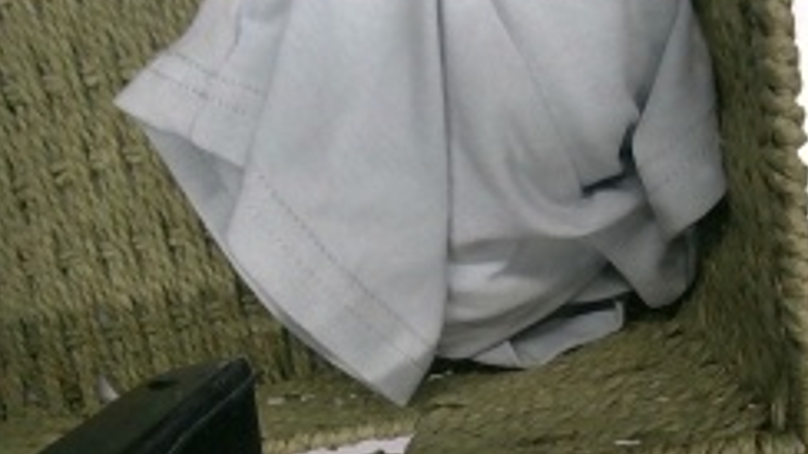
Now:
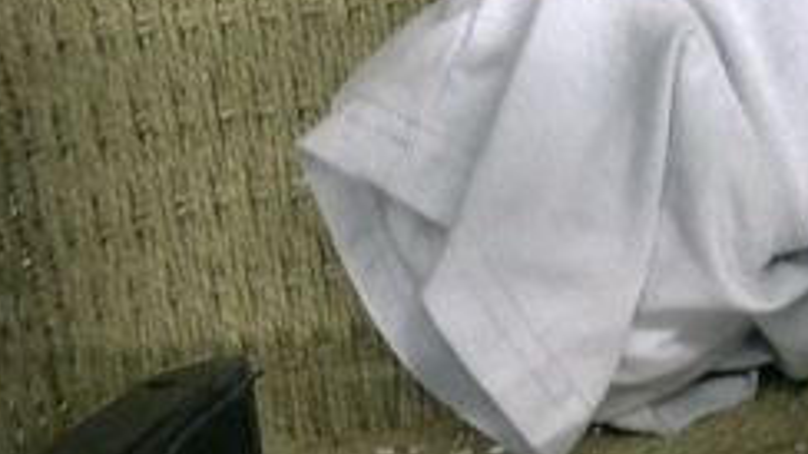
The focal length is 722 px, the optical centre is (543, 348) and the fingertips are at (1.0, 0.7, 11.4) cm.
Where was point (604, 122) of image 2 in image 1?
[383, 59]
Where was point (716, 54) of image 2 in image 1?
out of view
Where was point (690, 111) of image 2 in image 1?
[459, 42]
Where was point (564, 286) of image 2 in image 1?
[366, 223]
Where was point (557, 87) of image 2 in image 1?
[334, 28]
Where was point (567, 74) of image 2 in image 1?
[343, 14]
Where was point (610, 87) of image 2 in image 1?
[386, 24]
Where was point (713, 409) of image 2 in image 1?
[582, 341]
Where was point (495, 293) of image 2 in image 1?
[294, 233]
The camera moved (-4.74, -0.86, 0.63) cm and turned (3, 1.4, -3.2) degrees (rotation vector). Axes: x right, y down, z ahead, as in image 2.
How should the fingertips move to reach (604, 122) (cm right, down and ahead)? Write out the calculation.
Match in image 1: (383, 59)
Lens distortion: small
Without the rotation = (383, 59) rotated by (-3, -1.4, 3.2) degrees = (383, 92)
Parallax in x = 383 - 604 = -221 px
Pixels from centre = 383 - 543 = -160 px
Depth = (focal length * move right - pixels from centre * move ahead) / parallax = (722 * (-4.74) - (-160) * 0.63) / (-221) = (-3422.28 - (-100.8)) / (-221) = -3321.48 / (-221) = 15.0 cm
Right of the camera = (x - centre x) * depth / focal length = (604 - 543) * 15.0 / 722 = 1.3 cm
Down from the camera = (y - centre y) * depth / focal length = (122 - 348) * 15.0 / 722 = -4.7 cm
Offset = (right, down, depth) - fingertips = (1.3, -4.7, 15.0) - (1.0, 0.7, 11.4) = (0.3, -5.4, 3.6) cm
If I closed now, would that point be between the fingertips? no
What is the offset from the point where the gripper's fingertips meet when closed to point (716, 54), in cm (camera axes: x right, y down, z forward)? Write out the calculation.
Match in image 1: out of view, so can't triangulate
Depth: about 14.5 cm
Right of the camera = (x - centre x) * depth / focal length = (716 - 543) * 14.5 / 722 = 3.5 cm
Down from the camera = (y - centre y) * depth / focal length = (54 - 348) * 14.5 / 722 = -5.9 cm
Offset = (right, down, depth) - fingertips = (3.5, -5.9, 14.5) - (1.0, 0.7, 11.4) = (2.5, -6.6, 3.1) cm
If I closed now, would that point be between the fingertips? no
